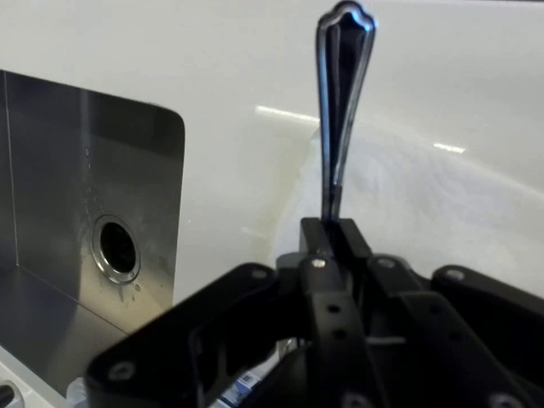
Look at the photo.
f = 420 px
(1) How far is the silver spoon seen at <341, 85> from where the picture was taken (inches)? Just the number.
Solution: 5.8
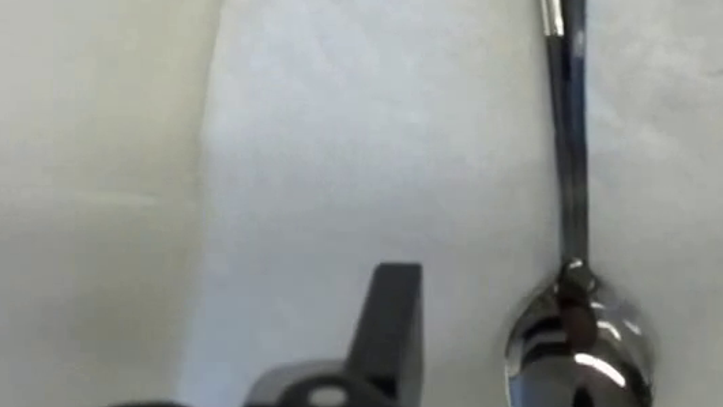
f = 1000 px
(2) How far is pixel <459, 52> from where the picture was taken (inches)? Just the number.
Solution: 8.3
